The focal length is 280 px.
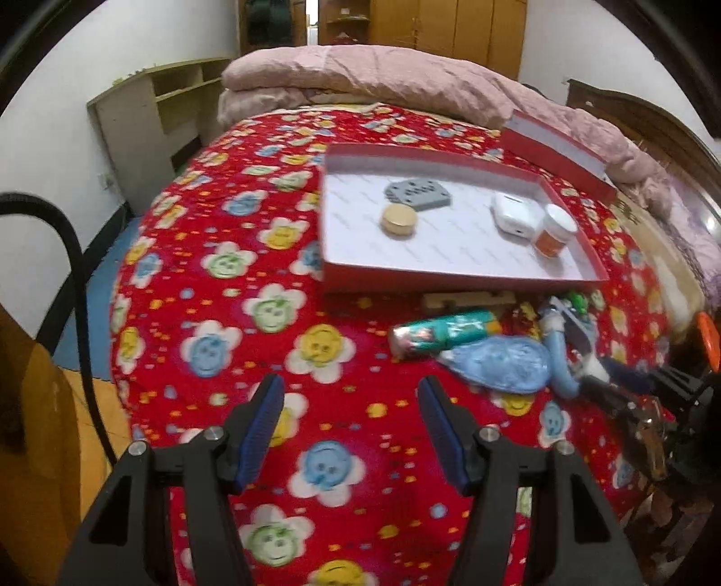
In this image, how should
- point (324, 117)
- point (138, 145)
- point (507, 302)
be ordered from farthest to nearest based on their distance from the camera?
point (138, 145), point (324, 117), point (507, 302)

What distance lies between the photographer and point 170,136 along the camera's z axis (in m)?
1.276

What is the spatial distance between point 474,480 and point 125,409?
222 mm

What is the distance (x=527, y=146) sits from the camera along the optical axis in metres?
0.388

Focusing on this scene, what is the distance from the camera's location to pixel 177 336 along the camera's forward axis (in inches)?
6.43

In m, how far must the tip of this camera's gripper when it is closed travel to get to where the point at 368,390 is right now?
0.034

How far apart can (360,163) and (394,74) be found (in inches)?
23.57

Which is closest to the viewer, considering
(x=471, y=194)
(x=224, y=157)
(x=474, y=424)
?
(x=474, y=424)

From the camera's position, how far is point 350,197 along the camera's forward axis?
24.7 cm

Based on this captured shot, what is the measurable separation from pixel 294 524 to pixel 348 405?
0.078 metres

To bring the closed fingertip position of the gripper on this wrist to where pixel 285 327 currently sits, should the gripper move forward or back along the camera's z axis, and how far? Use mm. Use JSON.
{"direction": "forward", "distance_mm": 46}

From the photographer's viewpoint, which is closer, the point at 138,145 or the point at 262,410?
the point at 262,410

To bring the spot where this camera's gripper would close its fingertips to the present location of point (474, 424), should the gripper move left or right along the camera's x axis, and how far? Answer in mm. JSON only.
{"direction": "right", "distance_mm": 42}

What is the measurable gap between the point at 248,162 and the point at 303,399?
0.949 ft

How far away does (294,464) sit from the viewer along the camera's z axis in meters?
0.133

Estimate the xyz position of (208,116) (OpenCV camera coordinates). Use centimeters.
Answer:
(-106.1, -144.8, 151.3)

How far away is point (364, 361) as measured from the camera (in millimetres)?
168

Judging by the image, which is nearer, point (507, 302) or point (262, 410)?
point (262, 410)

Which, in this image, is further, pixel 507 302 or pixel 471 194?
pixel 471 194

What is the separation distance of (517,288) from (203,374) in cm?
22.9

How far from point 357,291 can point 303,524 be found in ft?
0.495

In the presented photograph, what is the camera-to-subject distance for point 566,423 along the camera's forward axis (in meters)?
0.144

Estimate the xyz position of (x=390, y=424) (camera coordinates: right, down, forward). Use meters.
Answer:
(0.024, 0.067, 0.148)

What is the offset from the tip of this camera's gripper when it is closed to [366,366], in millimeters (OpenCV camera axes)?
(11, 1, 36)

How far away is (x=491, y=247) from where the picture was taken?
225mm

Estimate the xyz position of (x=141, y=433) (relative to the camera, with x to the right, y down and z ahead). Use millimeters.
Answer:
(-139, 84, 132)

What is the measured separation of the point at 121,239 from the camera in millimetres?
987
